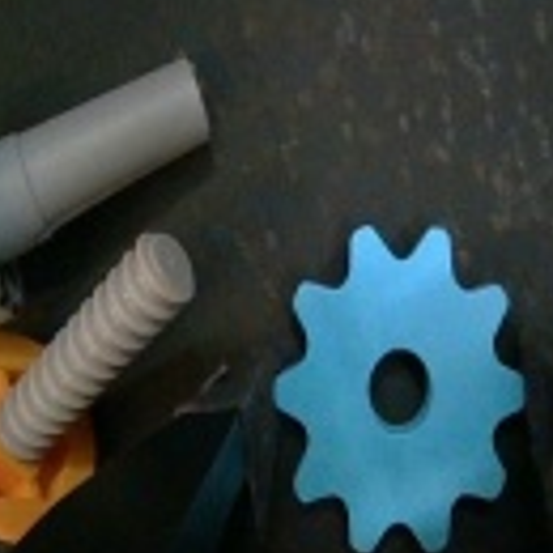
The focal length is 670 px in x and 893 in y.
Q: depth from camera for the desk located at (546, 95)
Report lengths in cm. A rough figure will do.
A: 14
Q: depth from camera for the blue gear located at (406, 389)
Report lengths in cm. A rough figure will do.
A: 14
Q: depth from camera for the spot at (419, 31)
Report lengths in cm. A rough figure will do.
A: 14
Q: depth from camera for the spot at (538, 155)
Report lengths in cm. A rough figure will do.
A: 14
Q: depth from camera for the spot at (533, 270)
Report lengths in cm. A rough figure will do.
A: 14
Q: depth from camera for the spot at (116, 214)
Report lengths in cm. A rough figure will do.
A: 15
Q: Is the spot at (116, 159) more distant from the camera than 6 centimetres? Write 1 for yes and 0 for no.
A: 1
